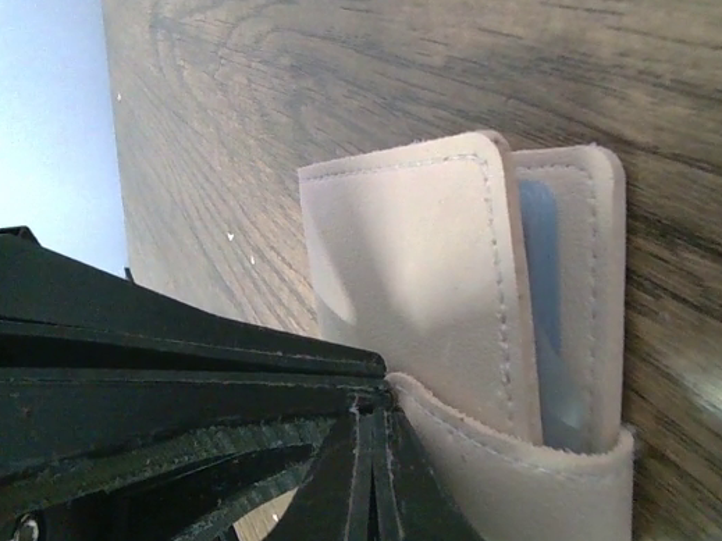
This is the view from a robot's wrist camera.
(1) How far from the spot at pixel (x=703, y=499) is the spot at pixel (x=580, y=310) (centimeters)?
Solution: 3.0
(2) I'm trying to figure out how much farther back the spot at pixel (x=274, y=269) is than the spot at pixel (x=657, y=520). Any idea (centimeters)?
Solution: 12.2
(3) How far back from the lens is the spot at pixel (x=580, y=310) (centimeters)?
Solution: 7.9
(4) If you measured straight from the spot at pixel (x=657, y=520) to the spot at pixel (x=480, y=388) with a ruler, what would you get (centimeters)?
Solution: 3.2
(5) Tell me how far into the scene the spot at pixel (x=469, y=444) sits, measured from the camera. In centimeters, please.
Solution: 8.4
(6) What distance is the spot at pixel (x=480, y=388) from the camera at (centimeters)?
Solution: 8.4
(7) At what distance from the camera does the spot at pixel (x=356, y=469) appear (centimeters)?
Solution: 7.1
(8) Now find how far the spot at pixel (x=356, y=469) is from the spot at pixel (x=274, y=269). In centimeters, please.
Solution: 13.8
